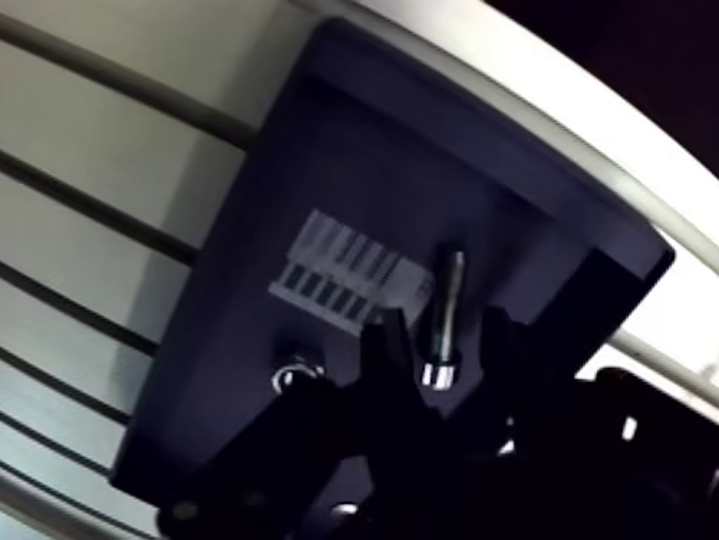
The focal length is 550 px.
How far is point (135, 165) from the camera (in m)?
0.177
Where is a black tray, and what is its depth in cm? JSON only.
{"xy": [315, 187], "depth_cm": 17.1}
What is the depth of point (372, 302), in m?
0.190
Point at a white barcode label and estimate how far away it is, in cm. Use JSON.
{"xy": [345, 273], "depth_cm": 18.5}
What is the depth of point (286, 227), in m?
0.178
